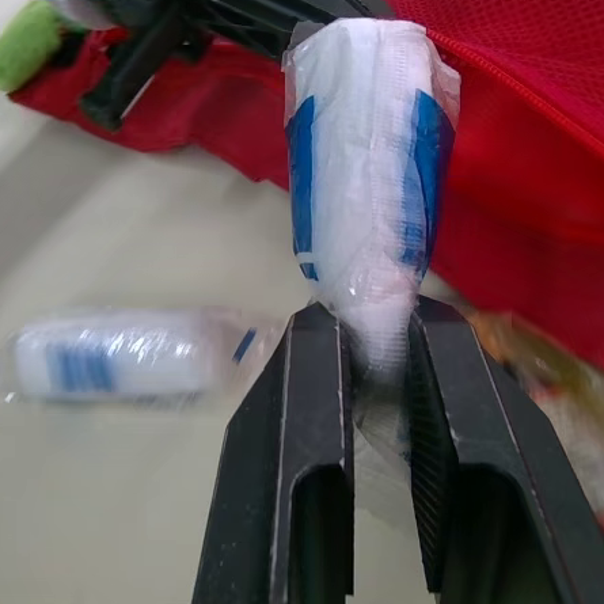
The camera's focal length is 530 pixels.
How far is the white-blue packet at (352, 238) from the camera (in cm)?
9.5
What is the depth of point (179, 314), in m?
0.175
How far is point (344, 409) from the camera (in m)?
0.063
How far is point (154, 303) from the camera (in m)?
0.193
